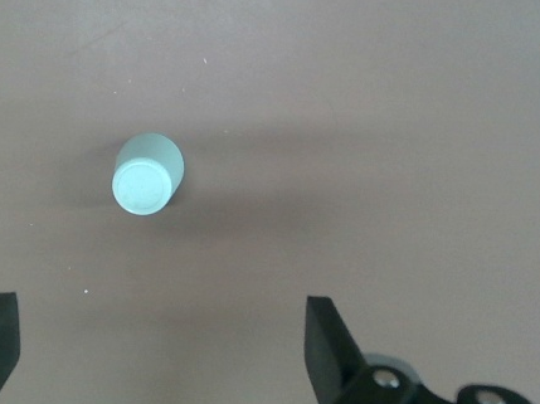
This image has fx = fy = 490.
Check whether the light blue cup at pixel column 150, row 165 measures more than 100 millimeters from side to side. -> No
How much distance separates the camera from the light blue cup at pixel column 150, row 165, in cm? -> I'd say 45.4 centimeters.
